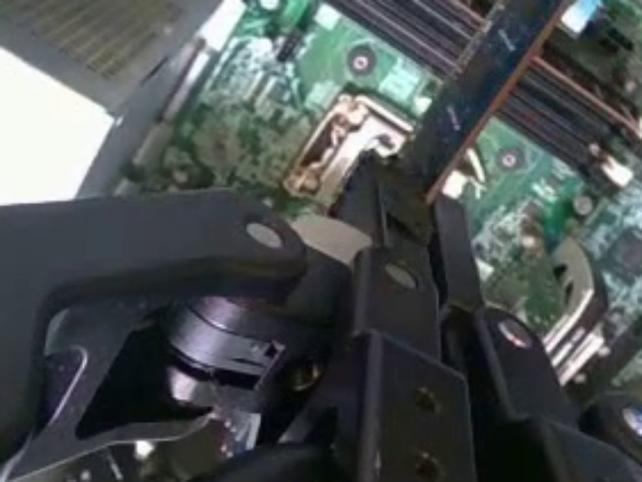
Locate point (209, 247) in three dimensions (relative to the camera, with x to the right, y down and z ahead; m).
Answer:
(-0.013, 0.001, 0.105)

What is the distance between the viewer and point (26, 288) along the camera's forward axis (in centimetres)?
8.2

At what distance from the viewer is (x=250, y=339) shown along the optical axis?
4.33 inches

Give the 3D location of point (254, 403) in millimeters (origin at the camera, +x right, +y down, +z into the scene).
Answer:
(-8, 20, 111)

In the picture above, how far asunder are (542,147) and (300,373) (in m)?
0.28

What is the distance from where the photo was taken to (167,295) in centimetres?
9.7

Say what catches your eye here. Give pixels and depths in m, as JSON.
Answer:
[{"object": "motherboard", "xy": [332, 78], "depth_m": 0.372}]

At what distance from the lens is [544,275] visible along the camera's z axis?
362mm

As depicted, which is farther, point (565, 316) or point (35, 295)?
point (565, 316)

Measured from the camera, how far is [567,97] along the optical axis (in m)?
0.36

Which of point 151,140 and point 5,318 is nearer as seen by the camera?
point 5,318

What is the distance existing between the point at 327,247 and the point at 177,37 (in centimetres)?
19.7

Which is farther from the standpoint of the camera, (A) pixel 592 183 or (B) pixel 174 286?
(A) pixel 592 183

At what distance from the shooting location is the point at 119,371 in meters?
0.10

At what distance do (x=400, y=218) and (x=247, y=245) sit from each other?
0.130 feet

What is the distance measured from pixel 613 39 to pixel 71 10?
197 mm

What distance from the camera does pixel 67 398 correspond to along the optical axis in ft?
0.30

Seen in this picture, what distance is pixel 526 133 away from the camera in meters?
0.37
